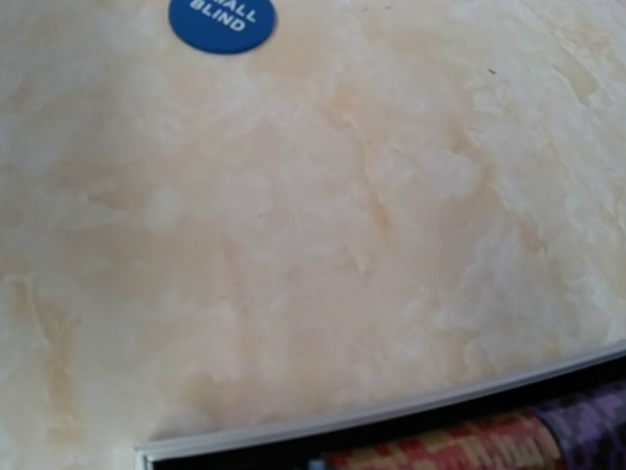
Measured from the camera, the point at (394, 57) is 232 millimeters away.
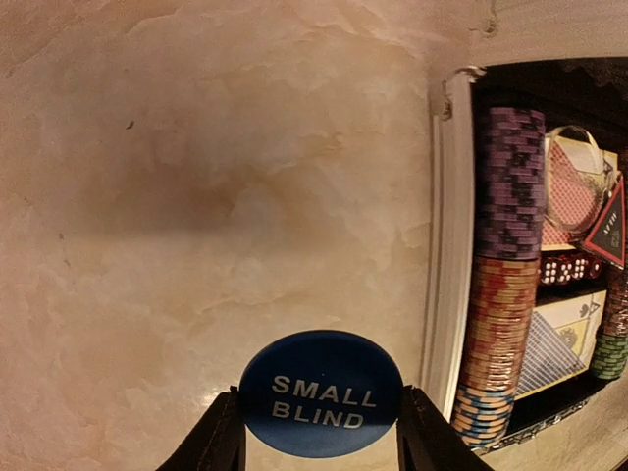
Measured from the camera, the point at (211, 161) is 148 millimeters away.
